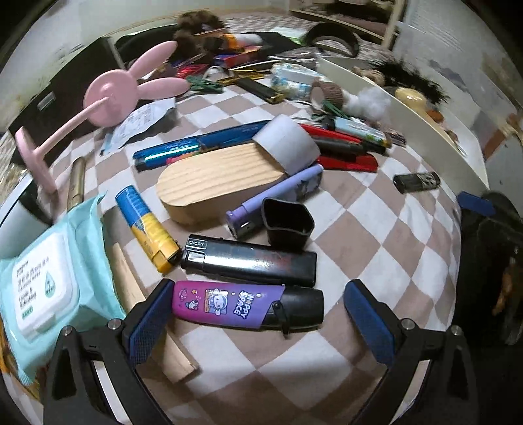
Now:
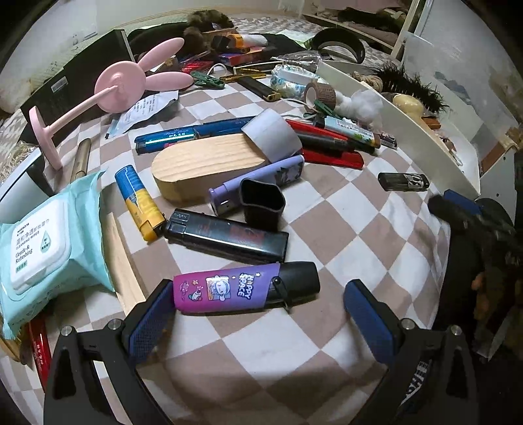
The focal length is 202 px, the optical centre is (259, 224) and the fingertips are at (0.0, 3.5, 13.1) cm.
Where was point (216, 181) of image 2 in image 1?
[233, 201]
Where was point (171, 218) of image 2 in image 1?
[187, 247]
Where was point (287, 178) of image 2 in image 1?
[307, 190]
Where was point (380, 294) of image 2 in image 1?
[406, 302]
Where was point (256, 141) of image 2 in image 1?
[272, 152]
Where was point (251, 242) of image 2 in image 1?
[279, 267]
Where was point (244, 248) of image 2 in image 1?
[272, 274]
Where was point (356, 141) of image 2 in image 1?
[368, 142]
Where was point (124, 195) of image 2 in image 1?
[129, 220]
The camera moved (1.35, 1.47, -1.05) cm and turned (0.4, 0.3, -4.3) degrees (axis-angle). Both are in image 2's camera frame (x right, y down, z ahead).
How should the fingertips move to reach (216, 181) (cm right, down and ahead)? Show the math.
In image 1: (233, 201)
Lens distortion: small
Without the rotation = (233, 201) rotated by (-0.4, -0.3, 4.3) degrees = (234, 200)
Parallax in y = 200 - 181 = 19 px
Pixels from centre = 200 - 224 = -24 px
Depth = (focal length * move down - pixels from centre * move ahead) / parallax = (202 * 1.47 - (-24) * (-1.05)) / 19 = (296.94 - 25.2) / 19 = 271.74 / 19 = 14.3 cm
Right of the camera: about -3.2 cm
Down from the camera: about -3.1 cm
From the fingertips = (right, down, depth) - fingertips = (-3.2, -3.1, 14.3) - (0.0, 3.5, 13.1) = (-3.2, -6.6, 1.2) cm
Between the fingers? no
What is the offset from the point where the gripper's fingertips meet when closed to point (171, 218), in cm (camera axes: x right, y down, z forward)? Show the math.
In image 1: (187, 247)
Lens distortion: small
Without the rotation = (187, 247) rotated by (-0.4, -0.3, 4.3) degrees = (184, 243)
Parallax in y = 243 - 218 = 25 px
Pixels from centre = 243 - 224 = 19 px
Depth = (focal length * move down - pixels from centre * move ahead) / parallax = (202 * 1.47 - 19 * (-1.05)) / 25 = (296.94 - (-19.95)) / 25 = 316.89 / 25 = 12.7 cm
Right of the camera: about -5.9 cm
Down from the camera: about -0.4 cm
From the fingertips = (right, down, depth) - fingertips = (-5.9, -0.4, 12.7) - (0.0, 3.5, 13.1) = (-5.9, -3.9, -0.4) cm
Between the fingers? no
